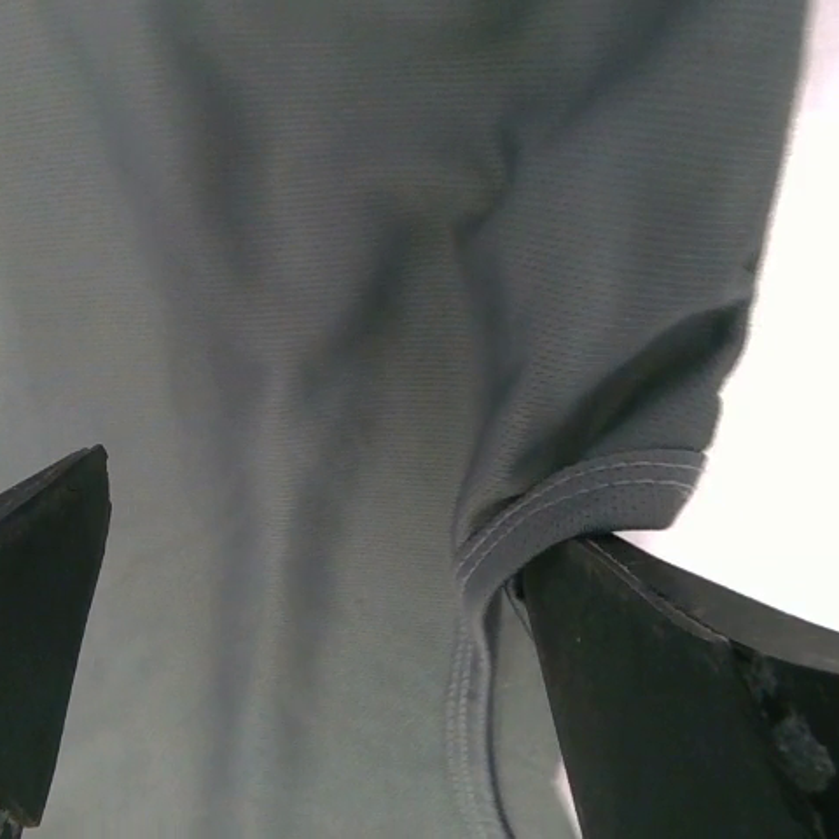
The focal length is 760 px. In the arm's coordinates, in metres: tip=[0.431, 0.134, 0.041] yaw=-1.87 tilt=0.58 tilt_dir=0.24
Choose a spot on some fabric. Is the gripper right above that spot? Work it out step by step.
Fabric: at (318, 249)
Where the gripper would land: (339, 460)
Gap right in the image ≈ -0.004 m
Gap up in the image ≈ 0.048 m
Image right, in the arm's axes = (cos(yaw), sin(yaw)) = (cos(-1.87), sin(-1.87)) = (-0.295, -0.956)
Image up, in the arm's axes = (-sin(yaw), cos(yaw)) = (0.956, -0.295)
Move = gap right × image right + gap up × image up = -0.004 × (-0.295, -0.956) + 0.048 × (0.956, -0.295) = (0.047, -0.010) m
New position = tip + move = (0.431, 0.134) + (0.047, -0.010) = (0.478, 0.124) m
Length of the move = √(0.047² + (-0.010)²) = 0.048 m
Lined up (within 0.02 m)? 0.048 ≥ 0.02, so no
